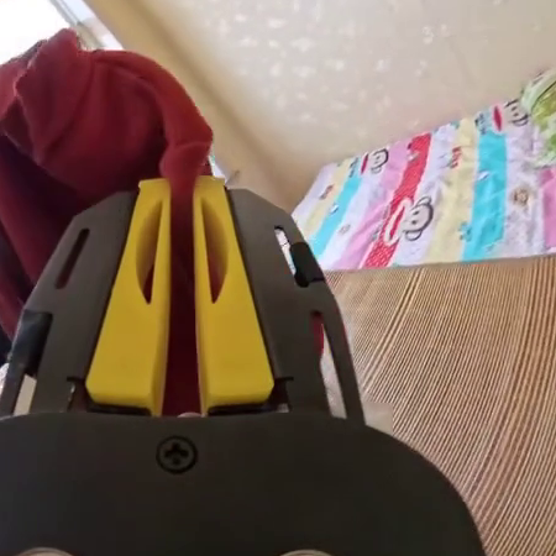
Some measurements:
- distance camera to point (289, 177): 2.133 m
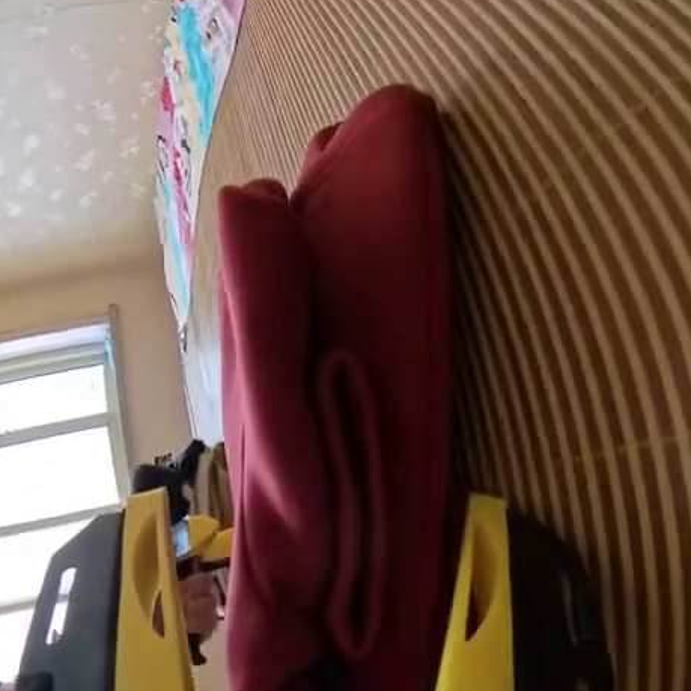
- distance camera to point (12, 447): 1.698 m
